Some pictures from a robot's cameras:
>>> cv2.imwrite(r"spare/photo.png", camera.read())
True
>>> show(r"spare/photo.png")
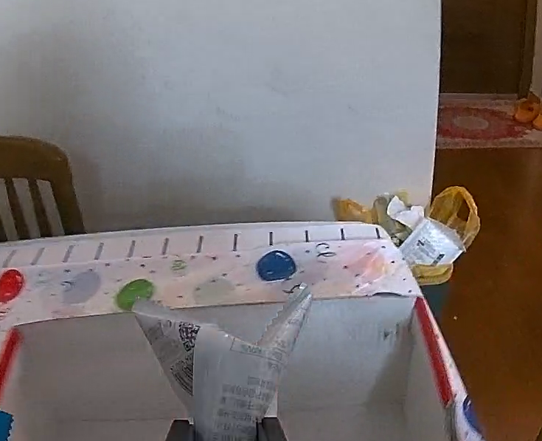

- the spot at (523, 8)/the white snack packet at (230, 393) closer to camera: white snack packet at (230, 393)
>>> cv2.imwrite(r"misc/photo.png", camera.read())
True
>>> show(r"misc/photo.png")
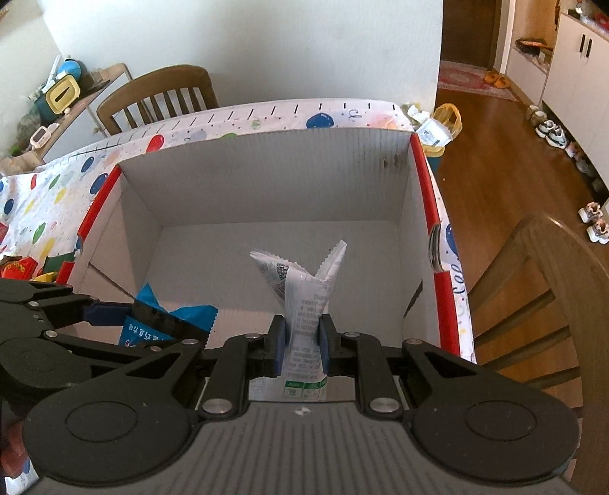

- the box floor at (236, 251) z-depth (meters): 0.275
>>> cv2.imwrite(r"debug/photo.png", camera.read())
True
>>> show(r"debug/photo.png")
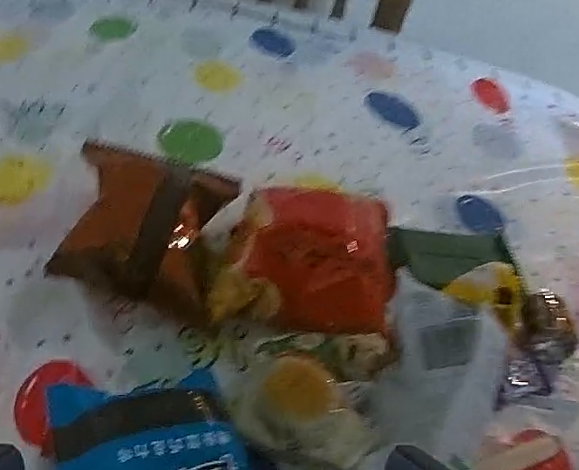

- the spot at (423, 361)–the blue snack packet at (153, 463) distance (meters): 0.121
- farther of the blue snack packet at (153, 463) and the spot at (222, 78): spot at (222, 78)
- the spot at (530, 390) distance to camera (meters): 0.316
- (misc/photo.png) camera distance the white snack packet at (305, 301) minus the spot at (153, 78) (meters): -0.490
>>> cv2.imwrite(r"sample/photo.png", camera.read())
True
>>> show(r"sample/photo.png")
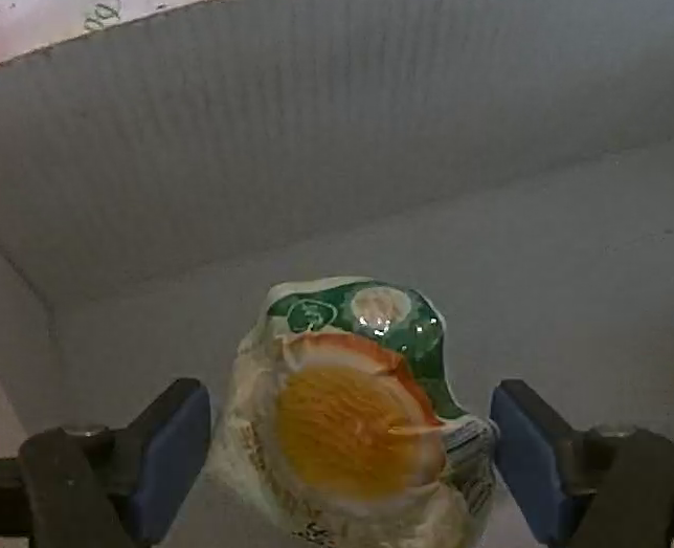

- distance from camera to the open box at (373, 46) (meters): 0.170
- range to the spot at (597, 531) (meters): 0.076
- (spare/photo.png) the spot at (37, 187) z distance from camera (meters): 0.874
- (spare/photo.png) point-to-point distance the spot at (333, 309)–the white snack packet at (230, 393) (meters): 0.218
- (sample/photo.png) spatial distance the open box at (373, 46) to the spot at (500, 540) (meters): 0.133
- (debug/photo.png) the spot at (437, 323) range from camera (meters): 0.271
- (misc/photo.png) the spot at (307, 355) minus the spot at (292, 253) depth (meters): -0.131
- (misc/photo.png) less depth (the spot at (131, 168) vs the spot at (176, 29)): spot at (131, 168)
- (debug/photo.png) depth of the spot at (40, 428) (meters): 0.242
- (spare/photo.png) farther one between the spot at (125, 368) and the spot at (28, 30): spot at (28, 30)
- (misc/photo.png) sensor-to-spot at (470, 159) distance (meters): 1.296
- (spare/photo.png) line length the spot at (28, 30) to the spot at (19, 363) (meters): 0.948
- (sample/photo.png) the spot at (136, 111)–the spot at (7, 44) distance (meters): 0.141
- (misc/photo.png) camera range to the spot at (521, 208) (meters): 1.092
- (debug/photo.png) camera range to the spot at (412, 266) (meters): 0.358
